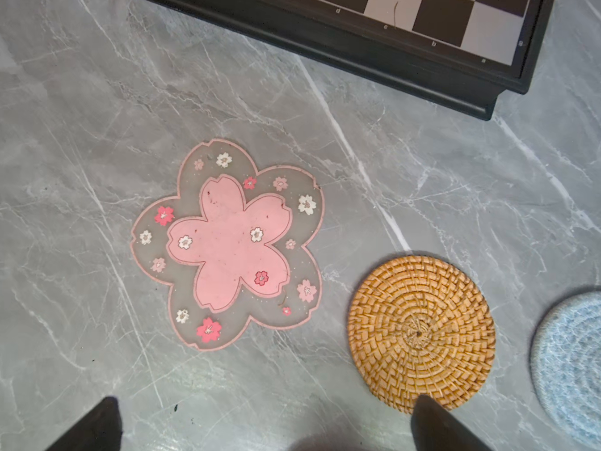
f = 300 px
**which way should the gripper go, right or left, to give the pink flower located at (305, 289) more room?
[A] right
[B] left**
[B] left

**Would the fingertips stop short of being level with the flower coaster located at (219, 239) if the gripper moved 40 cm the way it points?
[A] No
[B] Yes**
[A] No

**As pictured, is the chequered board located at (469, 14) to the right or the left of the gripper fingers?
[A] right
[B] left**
[A] right

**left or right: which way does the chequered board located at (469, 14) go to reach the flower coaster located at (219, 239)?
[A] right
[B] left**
[B] left

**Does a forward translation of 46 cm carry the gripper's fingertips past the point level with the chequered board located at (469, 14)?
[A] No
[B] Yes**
[B] Yes

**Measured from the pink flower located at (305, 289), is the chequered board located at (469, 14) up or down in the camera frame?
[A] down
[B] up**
[B] up

